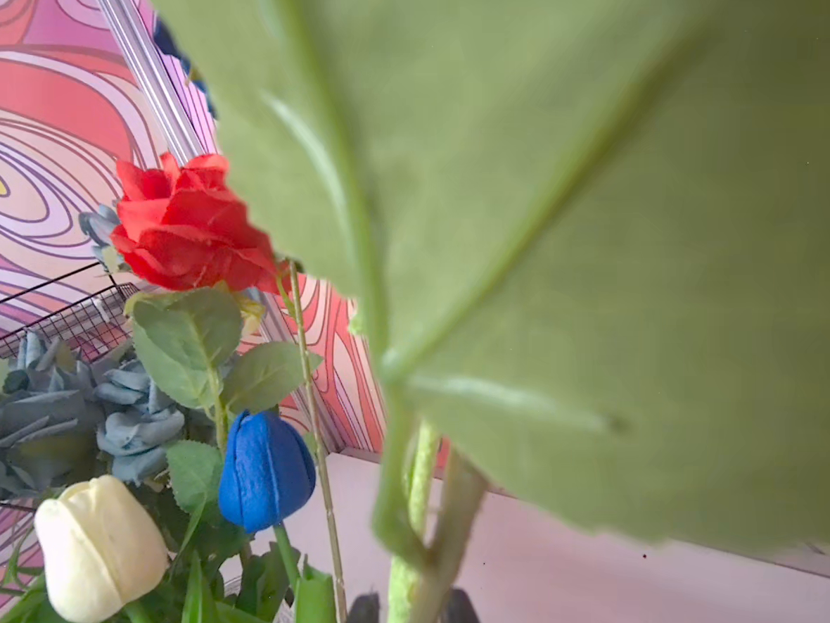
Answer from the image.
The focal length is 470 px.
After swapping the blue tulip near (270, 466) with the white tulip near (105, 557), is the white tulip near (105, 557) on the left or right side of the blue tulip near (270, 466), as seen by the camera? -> right
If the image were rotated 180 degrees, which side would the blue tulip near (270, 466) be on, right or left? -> right
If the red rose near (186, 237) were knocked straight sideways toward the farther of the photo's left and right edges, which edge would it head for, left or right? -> right
